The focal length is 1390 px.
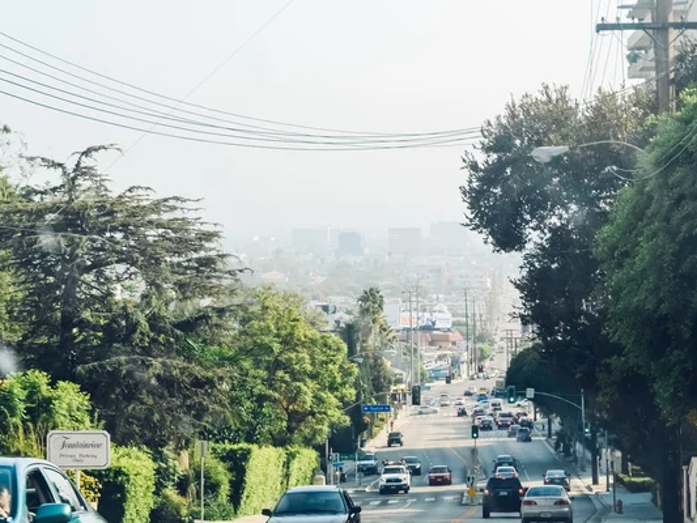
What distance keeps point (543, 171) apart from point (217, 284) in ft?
39.6

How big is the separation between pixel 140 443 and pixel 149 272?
5.81m

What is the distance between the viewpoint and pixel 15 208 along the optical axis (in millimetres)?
46601

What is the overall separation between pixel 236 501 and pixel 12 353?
12.6m

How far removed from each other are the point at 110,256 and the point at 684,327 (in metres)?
25.0

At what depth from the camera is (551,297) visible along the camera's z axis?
4665 cm

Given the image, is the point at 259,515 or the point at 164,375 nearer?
the point at 164,375

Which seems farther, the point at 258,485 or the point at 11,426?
the point at 258,485

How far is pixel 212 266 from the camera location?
49531 mm

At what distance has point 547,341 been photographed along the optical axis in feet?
155

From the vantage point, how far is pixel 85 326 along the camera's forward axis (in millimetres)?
45898

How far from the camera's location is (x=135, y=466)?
36.5 metres

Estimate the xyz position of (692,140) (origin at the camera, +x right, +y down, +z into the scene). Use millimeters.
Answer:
(6385, -2246, 25727)

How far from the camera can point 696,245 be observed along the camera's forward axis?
25.6 m

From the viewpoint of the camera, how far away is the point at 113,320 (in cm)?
4595

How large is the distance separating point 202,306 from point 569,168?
13.6 meters

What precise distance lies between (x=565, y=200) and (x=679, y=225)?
21.3m

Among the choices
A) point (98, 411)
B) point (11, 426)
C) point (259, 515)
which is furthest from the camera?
point (259, 515)

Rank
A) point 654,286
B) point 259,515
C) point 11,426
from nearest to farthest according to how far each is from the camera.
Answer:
1. point 654,286
2. point 11,426
3. point 259,515

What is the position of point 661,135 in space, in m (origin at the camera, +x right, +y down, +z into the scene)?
(6.48, -2.62, 28.74)

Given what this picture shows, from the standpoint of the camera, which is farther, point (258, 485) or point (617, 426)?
point (258, 485)

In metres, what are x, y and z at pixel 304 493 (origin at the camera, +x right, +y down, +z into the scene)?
(-0.81, 4.22, 25.24)

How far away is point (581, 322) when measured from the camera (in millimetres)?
46110
